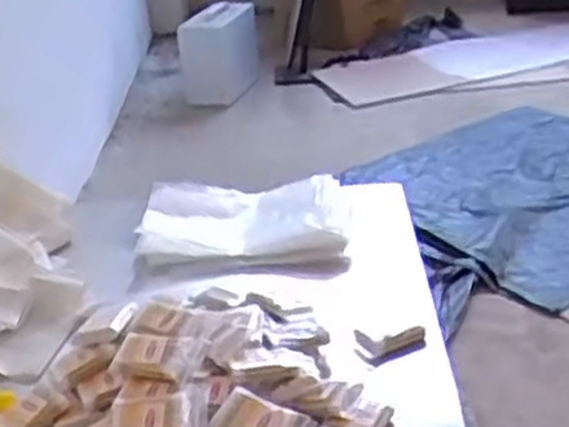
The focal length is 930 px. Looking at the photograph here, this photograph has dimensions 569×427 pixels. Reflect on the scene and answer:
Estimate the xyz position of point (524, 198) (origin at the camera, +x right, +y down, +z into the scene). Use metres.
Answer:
(0.543, -0.033, 2.127)

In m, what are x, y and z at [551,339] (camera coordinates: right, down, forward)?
(0.485, 0.230, 1.702)

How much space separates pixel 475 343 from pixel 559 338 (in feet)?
0.49

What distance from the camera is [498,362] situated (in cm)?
166.5

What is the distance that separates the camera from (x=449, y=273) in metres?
1.88

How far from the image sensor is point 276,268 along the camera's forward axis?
47.13 inches

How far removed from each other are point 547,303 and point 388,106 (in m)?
1.11

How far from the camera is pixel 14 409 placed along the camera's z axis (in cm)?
94.8

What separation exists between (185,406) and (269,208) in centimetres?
50.5

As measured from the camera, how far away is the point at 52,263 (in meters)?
1.24

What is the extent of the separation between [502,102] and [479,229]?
0.74 m

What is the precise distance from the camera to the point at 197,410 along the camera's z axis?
876 millimetres

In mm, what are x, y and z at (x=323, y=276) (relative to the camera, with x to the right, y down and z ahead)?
(50, 80, 1184)

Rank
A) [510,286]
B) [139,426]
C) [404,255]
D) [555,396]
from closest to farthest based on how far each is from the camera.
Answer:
[139,426] < [404,255] < [555,396] < [510,286]

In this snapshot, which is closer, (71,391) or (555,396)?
(71,391)

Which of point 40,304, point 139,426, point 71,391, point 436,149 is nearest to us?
point 139,426

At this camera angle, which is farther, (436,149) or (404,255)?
(436,149)

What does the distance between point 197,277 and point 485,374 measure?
26.32 inches

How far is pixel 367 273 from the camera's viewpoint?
1180mm

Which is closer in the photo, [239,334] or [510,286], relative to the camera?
[239,334]

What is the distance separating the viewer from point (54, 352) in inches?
41.46

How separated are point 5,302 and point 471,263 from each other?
1.07m

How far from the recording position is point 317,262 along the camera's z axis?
1.20 metres
